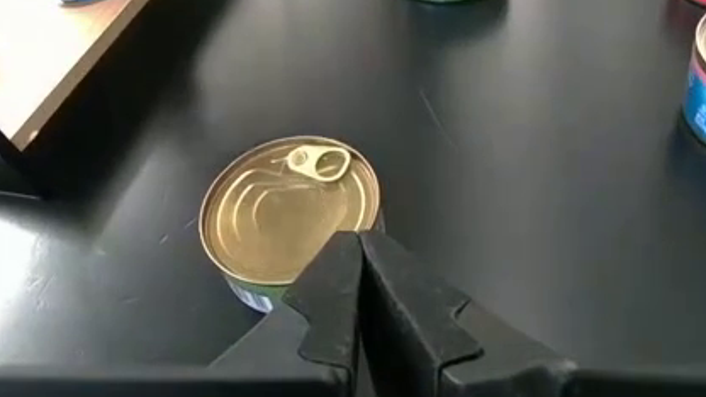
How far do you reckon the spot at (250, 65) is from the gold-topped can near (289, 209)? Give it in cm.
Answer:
Roughly 17.0 centimetres.
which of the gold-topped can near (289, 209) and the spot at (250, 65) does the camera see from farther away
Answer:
Farther: the spot at (250, 65)
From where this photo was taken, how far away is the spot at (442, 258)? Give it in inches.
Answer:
The camera is 10.3 inches from the spot at (442, 258).
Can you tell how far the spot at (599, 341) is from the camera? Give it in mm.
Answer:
Roughly 228 millimetres from the viewpoint.
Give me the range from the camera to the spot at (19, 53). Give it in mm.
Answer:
I'd estimate 372 millimetres.
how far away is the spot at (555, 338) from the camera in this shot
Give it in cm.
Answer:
It's roughly 23.2 centimetres from the lens.
